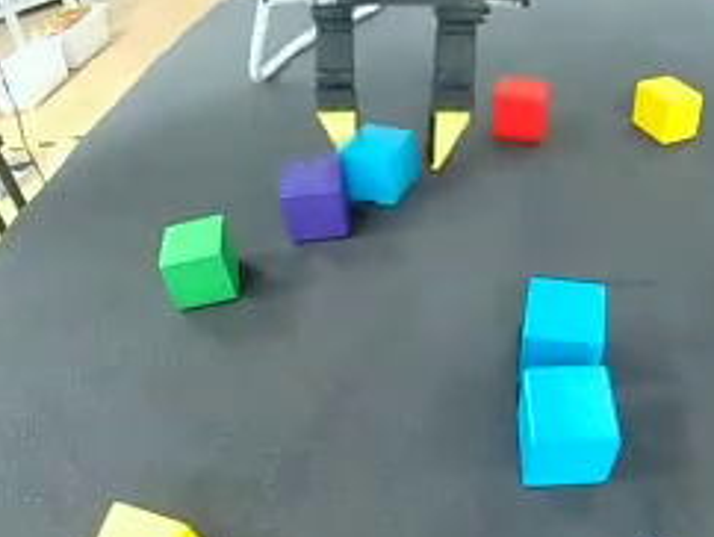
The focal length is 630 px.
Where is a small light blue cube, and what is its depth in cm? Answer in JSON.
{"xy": [382, 160], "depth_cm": 30.5}
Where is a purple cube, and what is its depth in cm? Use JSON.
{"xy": [314, 202], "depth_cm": 29.1}
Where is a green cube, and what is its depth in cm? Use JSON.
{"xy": [196, 249], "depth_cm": 26.5}
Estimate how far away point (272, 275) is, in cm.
29.3
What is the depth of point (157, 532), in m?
0.174
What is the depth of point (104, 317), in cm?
28.3
